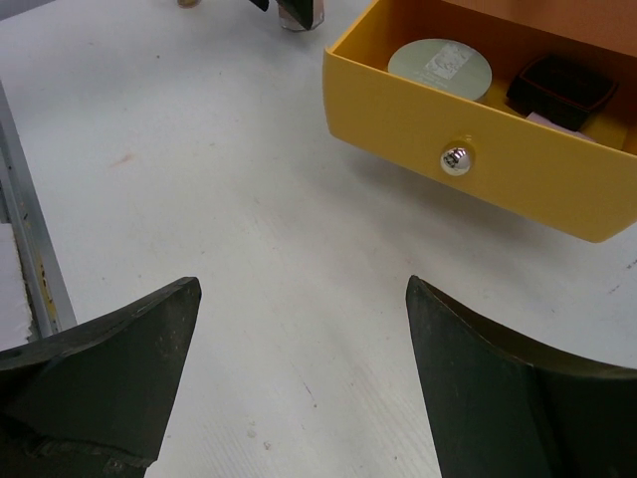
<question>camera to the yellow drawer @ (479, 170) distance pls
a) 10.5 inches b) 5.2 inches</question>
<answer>a)</answer>
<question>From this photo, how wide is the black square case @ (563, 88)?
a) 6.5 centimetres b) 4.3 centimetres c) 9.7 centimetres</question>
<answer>a)</answer>
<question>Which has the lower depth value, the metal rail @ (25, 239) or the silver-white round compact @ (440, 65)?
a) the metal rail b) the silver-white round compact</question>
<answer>b)</answer>
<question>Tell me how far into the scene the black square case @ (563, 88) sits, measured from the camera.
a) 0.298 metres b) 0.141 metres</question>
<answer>a)</answer>
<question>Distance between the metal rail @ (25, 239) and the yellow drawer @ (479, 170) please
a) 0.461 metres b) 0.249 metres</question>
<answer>a)</answer>
